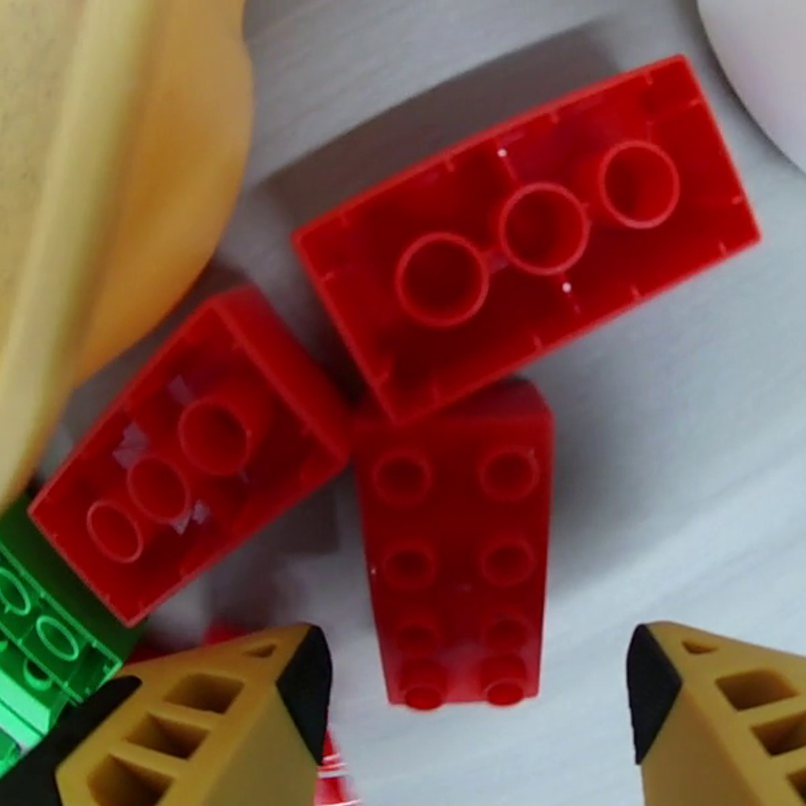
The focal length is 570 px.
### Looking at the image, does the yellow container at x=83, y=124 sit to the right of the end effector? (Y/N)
N

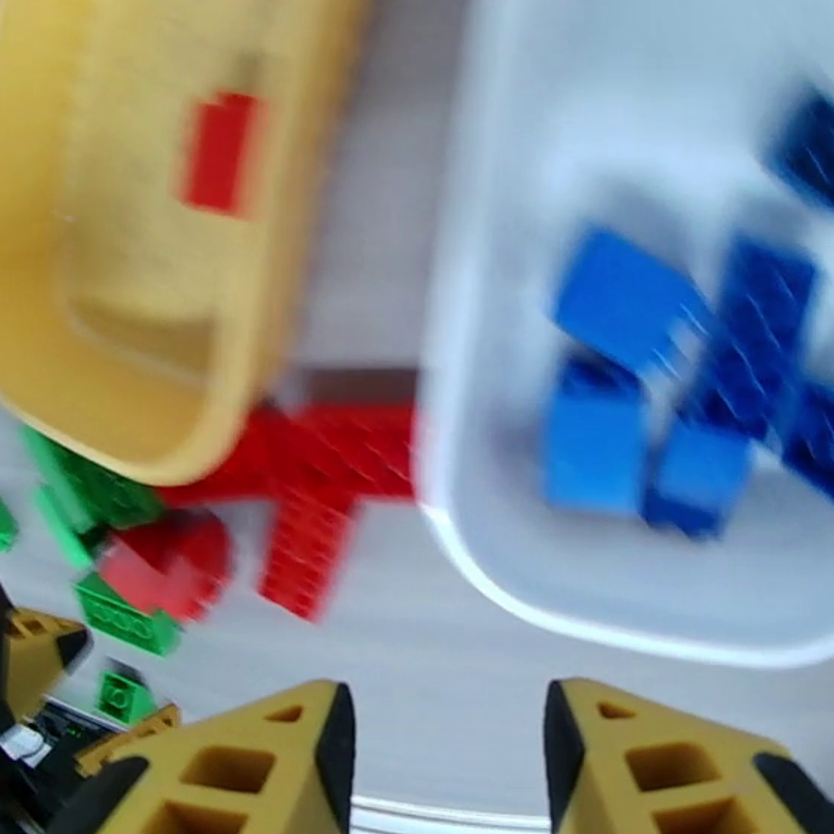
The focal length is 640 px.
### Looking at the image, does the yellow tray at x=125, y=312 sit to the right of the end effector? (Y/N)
N

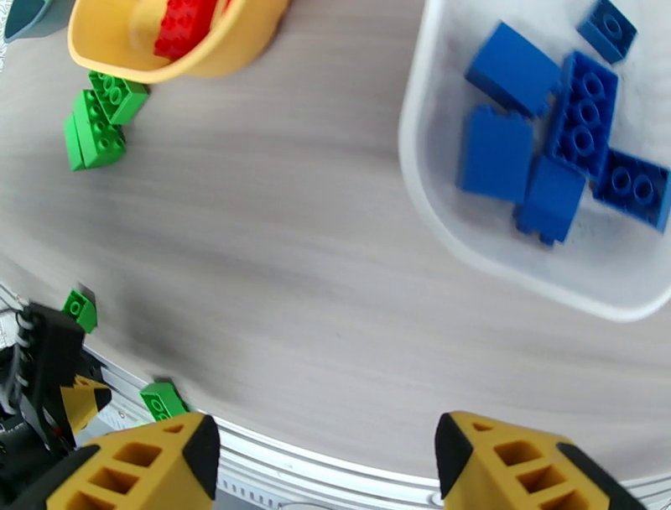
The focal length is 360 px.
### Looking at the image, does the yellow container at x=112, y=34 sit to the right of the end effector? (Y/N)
N

